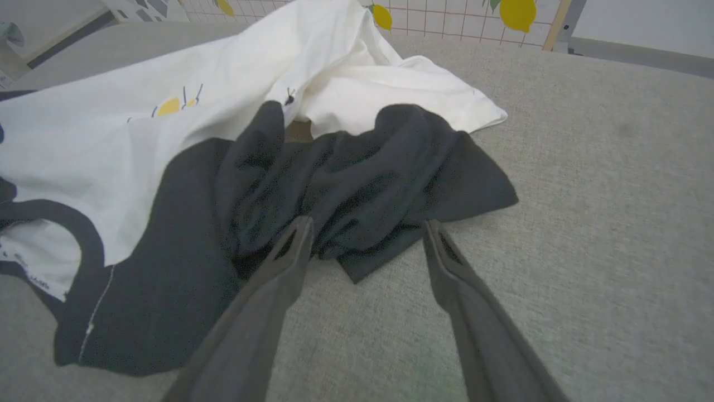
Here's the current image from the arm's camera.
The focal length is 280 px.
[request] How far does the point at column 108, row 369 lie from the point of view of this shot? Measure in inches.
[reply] The depth is 5.1 inches.
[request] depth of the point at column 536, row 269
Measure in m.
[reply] The camera is 0.133 metres from the point at column 536, row 269.
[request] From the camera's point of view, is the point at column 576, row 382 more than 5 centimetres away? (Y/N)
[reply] Y
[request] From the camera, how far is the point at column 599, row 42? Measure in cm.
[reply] Close to 65.2 centimetres.
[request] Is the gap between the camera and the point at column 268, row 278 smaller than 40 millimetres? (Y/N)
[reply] N
